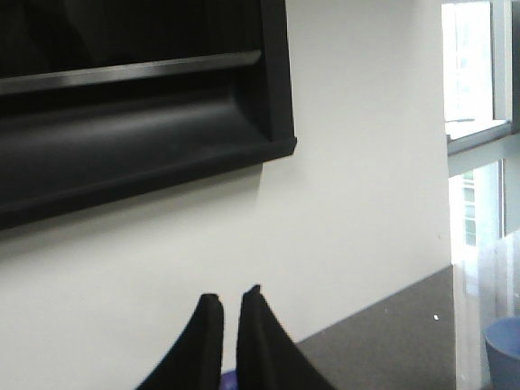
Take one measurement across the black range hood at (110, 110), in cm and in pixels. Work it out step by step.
True span ≈ 14.7 cm
Edge pixels: (96, 51), (130, 195)
Span in pixels = √((130 − 96)² + (195 − 51)²) = 148 px
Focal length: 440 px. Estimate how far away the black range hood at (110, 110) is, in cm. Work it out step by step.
Distance from the camera = focal length × true span / span in pixels = 440 × 14.7 / 148 = 43.7 cm
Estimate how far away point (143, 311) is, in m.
0.54
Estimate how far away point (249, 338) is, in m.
0.09
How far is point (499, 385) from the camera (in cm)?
45.7
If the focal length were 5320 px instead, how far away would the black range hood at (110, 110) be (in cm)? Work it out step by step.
Distance from the camera = focal length × true span / span in pixels = 5320 × 14.7 / 148 = 528.4 cm
